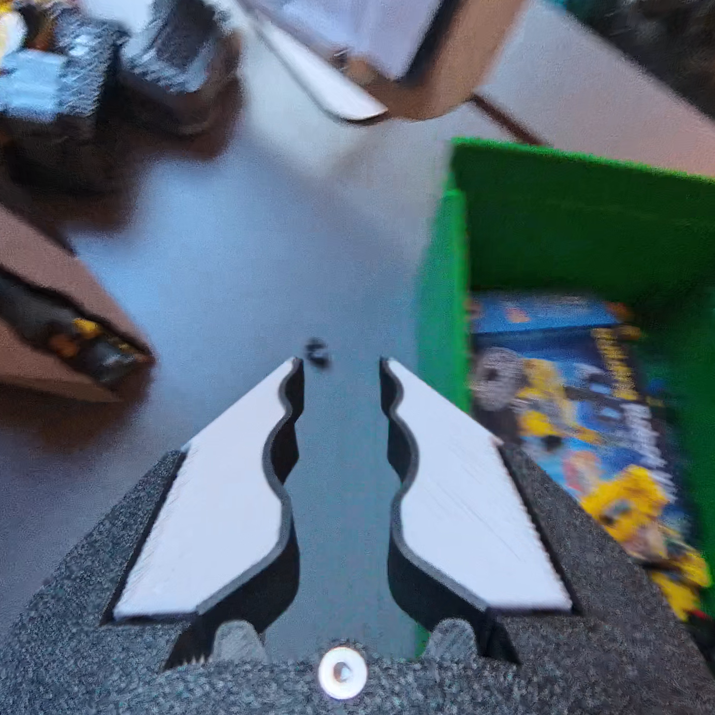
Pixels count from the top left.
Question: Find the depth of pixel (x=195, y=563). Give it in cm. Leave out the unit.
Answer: 6.5

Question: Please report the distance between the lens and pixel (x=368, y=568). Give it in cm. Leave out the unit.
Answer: 23.1

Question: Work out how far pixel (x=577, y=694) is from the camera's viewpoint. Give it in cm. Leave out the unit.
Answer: 4.9

